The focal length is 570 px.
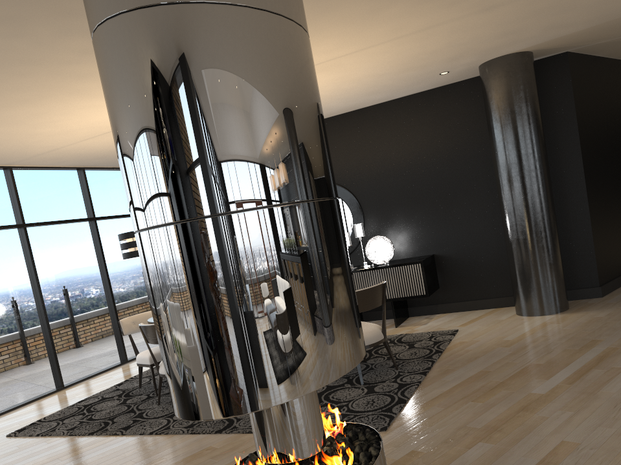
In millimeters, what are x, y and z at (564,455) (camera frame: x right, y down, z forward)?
(1314, 1150, 2859)

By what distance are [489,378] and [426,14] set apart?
2.74m

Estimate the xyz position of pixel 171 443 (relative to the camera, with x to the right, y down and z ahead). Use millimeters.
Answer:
(-1044, 1578, 4155)

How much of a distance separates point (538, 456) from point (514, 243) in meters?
3.56

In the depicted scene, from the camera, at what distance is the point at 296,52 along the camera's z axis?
194 cm

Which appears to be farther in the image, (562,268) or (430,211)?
(430,211)

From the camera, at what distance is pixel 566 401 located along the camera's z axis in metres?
3.58

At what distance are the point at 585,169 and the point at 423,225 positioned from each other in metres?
1.91

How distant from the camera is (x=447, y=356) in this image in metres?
5.16

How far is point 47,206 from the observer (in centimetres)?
722

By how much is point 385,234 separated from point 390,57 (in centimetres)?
269

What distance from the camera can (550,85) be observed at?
6490 millimetres

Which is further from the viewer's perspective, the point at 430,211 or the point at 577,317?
the point at 430,211

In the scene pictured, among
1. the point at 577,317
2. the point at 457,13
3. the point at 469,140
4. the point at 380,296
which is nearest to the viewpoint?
the point at 457,13

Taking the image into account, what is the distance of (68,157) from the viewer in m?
6.95

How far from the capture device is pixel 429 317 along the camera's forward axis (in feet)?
23.3

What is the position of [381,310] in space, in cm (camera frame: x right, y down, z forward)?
(94, 104, 752)

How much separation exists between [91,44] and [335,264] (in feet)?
8.27

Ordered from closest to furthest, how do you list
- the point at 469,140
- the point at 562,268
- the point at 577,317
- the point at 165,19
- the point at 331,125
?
the point at 165,19, the point at 577,317, the point at 562,268, the point at 469,140, the point at 331,125

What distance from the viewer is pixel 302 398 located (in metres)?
1.95

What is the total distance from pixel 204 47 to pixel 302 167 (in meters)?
0.45

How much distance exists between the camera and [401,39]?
4.76m

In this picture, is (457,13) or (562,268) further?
(562,268)
